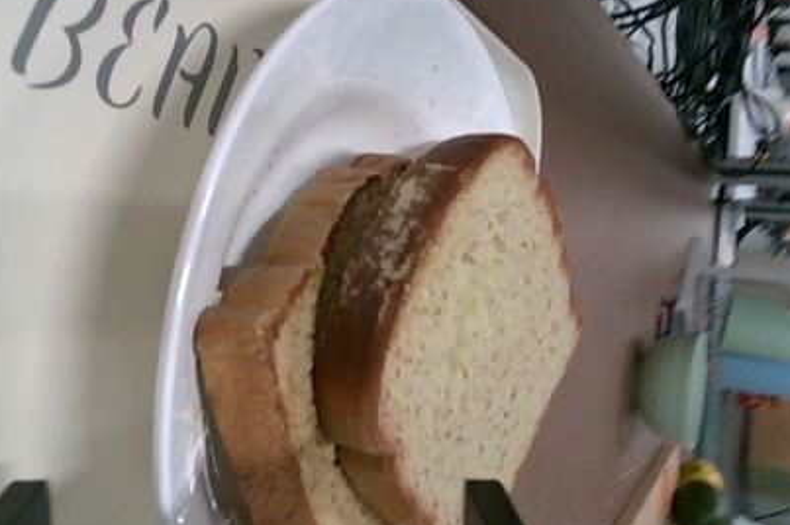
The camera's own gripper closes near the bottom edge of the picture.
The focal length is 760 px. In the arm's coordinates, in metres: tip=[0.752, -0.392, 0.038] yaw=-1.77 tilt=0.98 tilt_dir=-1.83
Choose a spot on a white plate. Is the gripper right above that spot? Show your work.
White plate: at (385, 67)
Where the gripper would land: (186, 476)
Offset right in the image ≈ 0.102 m
Offset up in the image ≈ 0.097 m
Image right, in the arm's axes = (cos(yaw), sin(yaw)) = (cos(-1.77), sin(-1.77)) = (-0.198, -0.980)
Image up, in the arm's axes = (-sin(yaw), cos(yaw)) = (0.980, -0.198)
Move = offset right * image right + offset up * image up = 0.102 * (-0.198, -0.980) + 0.097 * (0.980, -0.198) = (0.075, -0.119) m
New position = tip + move = (0.752, -0.392) + (0.075, -0.119) = (0.827, -0.511) m
Distance to move = sqrt(0.075^2 + (-0.119)^2) = 0.141 m
Lined up (within 0.02 m)? 0.141 >= 0.02, so no
